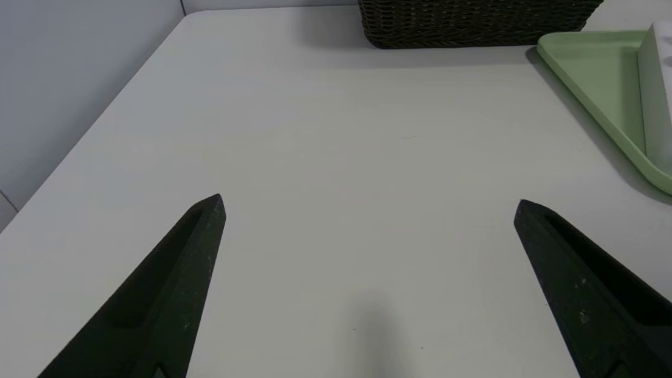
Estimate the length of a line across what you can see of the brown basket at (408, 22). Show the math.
Real span ≈ 23.4 cm
Edges: (362, 22), (585, 22)
Span in the image = 585 - 362 = 223 px
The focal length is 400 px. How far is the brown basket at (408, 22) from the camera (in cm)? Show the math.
Depth = focal length · real span / span in the image = 400 · 23.4 / 223 = 42.0 cm
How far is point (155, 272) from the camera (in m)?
0.09
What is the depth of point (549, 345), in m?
0.19
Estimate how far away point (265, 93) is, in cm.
37.8
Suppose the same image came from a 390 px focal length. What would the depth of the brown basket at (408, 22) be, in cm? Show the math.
Depth = focal length · real span / span in the image = 390 · 23.4 / 223 = 40.9 cm
